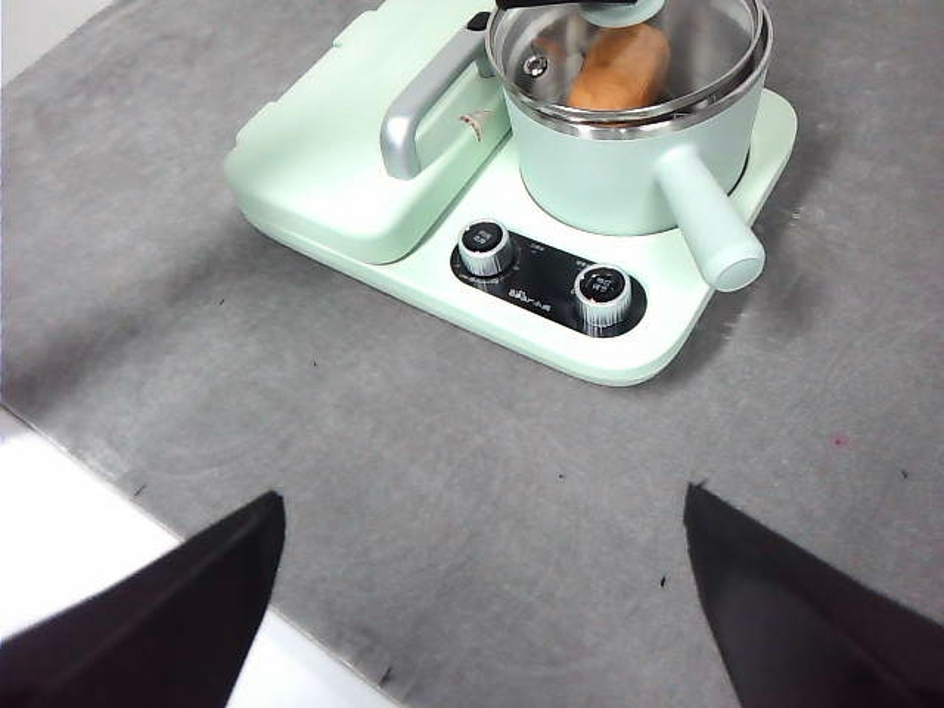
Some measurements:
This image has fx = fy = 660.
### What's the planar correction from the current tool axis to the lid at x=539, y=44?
0.033 meters right / 0.099 meters up

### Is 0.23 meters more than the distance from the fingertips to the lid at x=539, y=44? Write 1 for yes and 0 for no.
0

